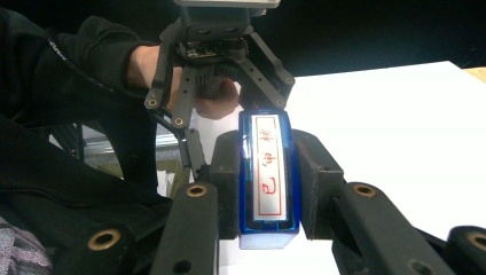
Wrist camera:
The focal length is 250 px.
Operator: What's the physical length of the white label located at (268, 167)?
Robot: Around 1.5 inches long.
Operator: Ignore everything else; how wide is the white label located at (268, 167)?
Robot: Roughly 0.4 inches.
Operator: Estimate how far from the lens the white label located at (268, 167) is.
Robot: Looks like 3.4 inches.
